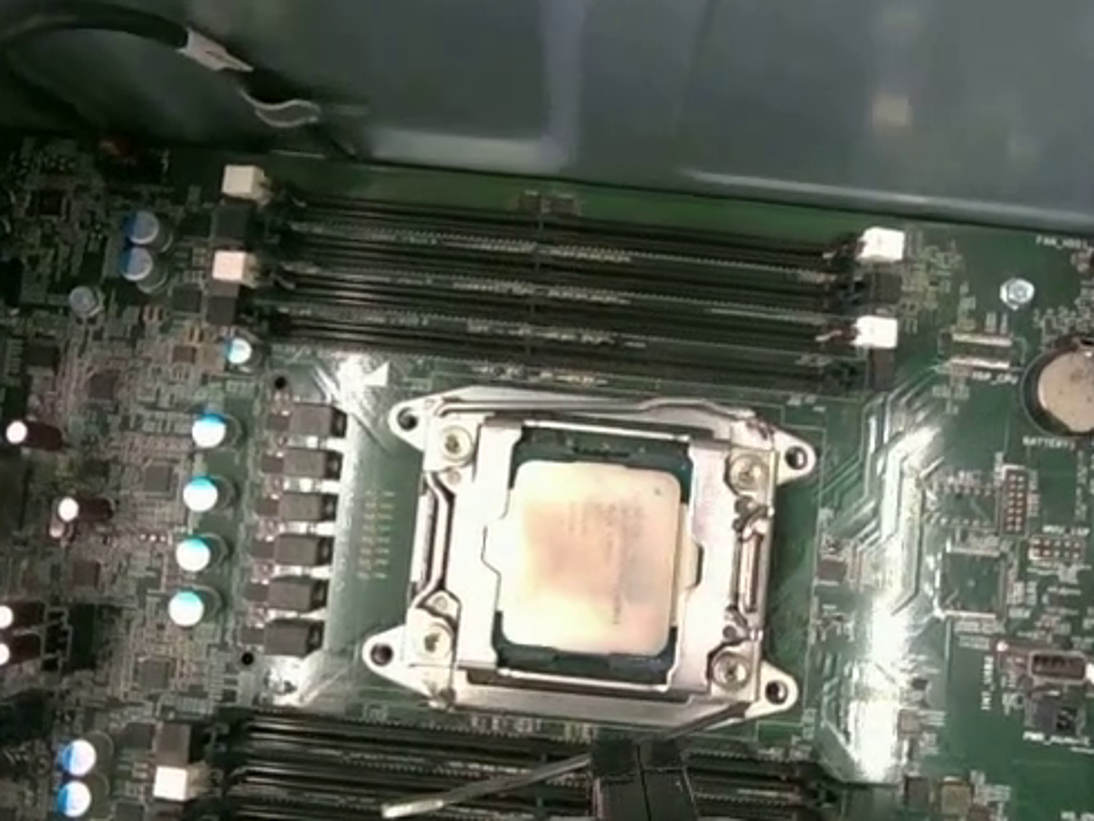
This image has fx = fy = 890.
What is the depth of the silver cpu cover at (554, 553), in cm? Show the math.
Actual size ~ 8.2 cm
Edges: (418, 543), (766, 570)
Apparent size = sqrt((766 - 418)**2 + (570 - 543)**2) = 349 px
Distance from the camera = focal length * actual size / apparent size = 890 * 8.2 / 349 = 20.9 cm
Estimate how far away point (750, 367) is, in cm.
21.4
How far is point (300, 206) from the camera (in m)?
0.213
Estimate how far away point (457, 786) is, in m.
0.206
